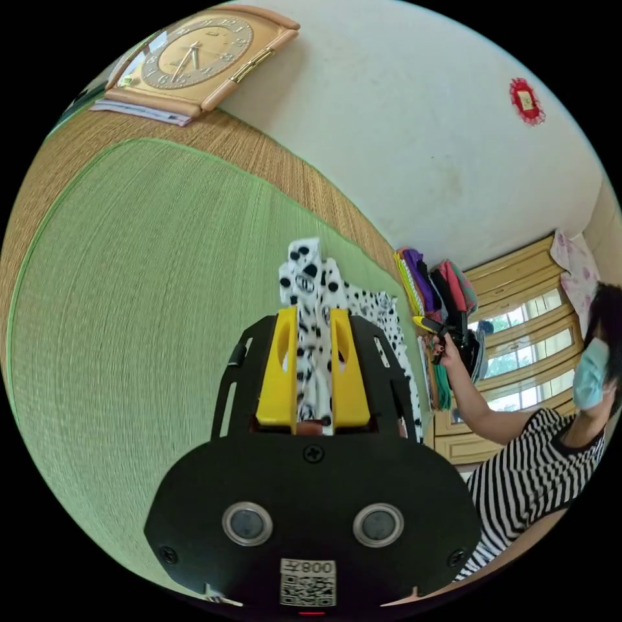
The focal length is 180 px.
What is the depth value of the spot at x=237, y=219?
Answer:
24.7 centimeters
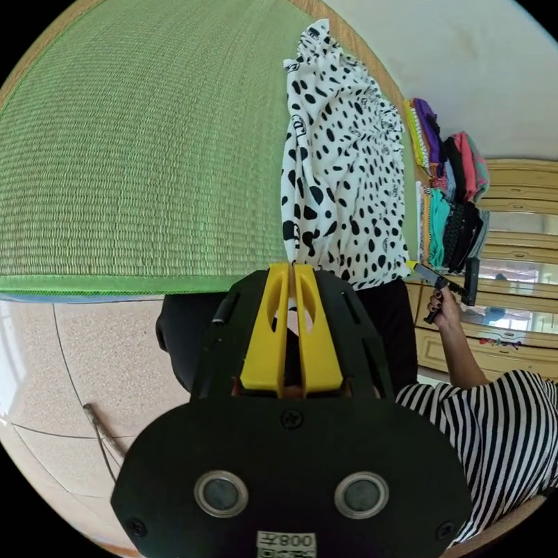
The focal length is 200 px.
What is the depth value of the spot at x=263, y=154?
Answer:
22.4 centimeters
